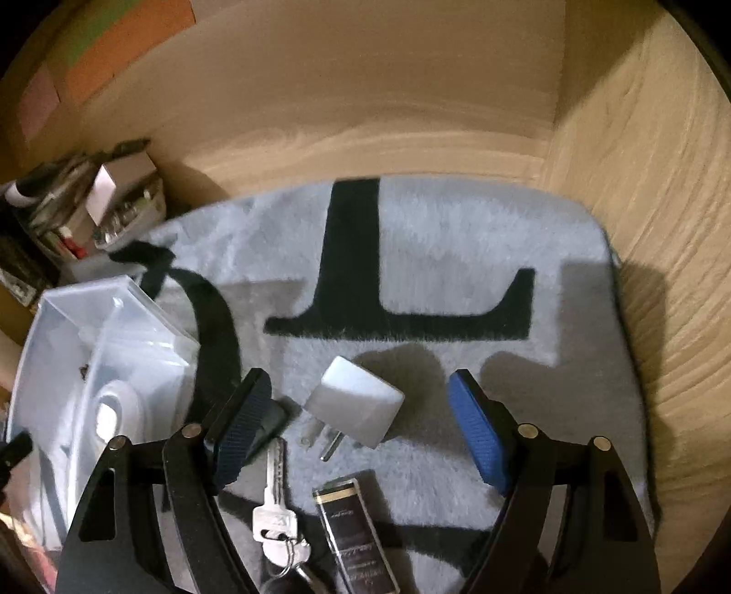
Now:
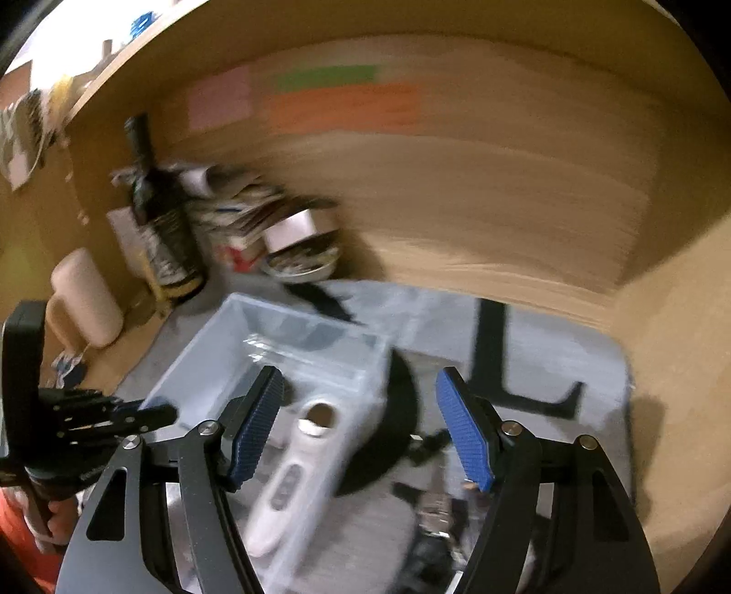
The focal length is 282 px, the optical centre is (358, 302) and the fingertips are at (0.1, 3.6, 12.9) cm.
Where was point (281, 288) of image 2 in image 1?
[112, 260]
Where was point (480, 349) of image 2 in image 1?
[334, 250]
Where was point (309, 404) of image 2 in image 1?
[97, 399]
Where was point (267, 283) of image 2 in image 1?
[101, 260]
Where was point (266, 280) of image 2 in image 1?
[101, 257]
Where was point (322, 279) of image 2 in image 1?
[145, 231]
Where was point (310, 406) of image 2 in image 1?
[98, 402]
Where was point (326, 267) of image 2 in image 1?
[143, 215]
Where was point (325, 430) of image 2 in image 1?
[119, 429]
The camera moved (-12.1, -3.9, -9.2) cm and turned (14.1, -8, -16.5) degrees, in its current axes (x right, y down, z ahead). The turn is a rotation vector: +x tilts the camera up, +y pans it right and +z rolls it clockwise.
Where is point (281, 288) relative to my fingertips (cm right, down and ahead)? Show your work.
Match in image 1: (112, 260)
Lens distortion: too large to triangulate
Depth ~ 35.3 cm
Right of the camera ~ -9.9 cm
Down from the camera ~ -1.8 cm
Offset = (right, down, depth) - fingertips = (-9.9, -1.8, 35.3) - (0.1, 3.6, 12.9) = (-10.0, -5.4, 22.4) cm
Would the fingertips close on that exact spot? no
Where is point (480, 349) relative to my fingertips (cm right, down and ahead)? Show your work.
Match in image 1: (334, 250)
Lens distortion: too large to triangulate
Depth ~ 29.0 cm
Right of the camera ~ 13.5 cm
Down from the camera ~ 5.2 cm
Offset = (right, down, depth) - fingertips = (13.5, 5.2, 29.0) - (0.1, 3.6, 12.9) = (13.4, 1.6, 16.1) cm
Would the fingertips close on that exact spot? no
